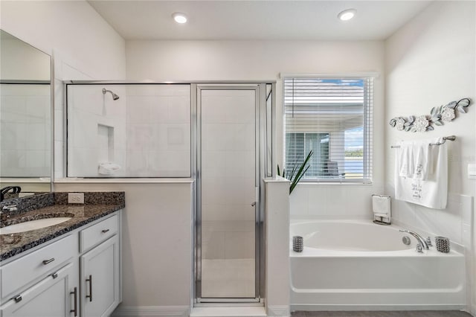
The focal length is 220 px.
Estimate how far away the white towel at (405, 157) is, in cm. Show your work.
Opposite edges: (406, 142), (406, 177)
True size ≈ 34.6 cm
Size in the image = 177 − 142 = 35 px
Depth = focal length × true size / size in the image = 220 × 34.6 / 35 = 217.5 cm
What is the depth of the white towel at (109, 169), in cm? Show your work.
Opposite edges: (97, 168), (120, 168)
True size ≈ 19.1 cm
Size in the image = 120 − 97 = 23 px
Depth = focal length × true size / size in the image = 220 × 19.1 / 23 = 182.7 cm
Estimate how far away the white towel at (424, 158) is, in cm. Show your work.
Opposite edges: (423, 141), (423, 180)
True size ≈ 35.6 cm
Size in the image = 180 − 141 = 39 px
Depth = focal length × true size / size in the image = 220 × 35.6 / 39 = 200.8 cm
